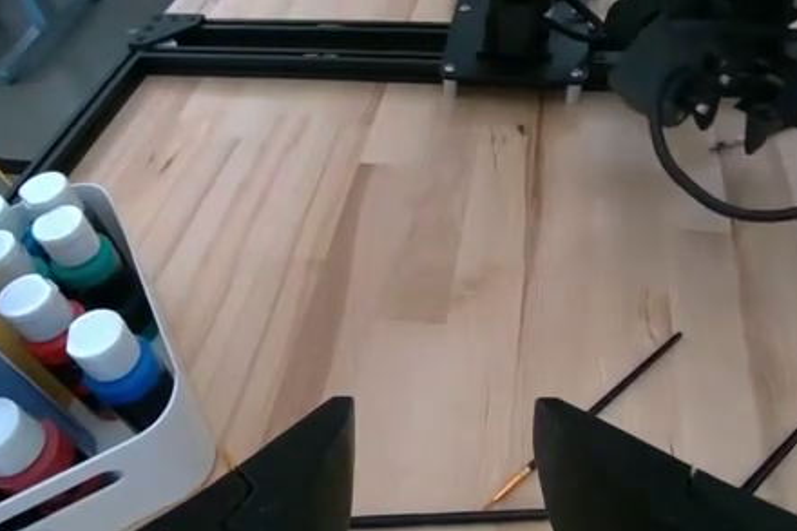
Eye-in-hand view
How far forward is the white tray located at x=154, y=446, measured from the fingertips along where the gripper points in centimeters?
about 13.8 centimetres
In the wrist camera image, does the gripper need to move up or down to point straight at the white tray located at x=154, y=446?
down
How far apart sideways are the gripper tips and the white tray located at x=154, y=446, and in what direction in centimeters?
left 12.1 centimetres
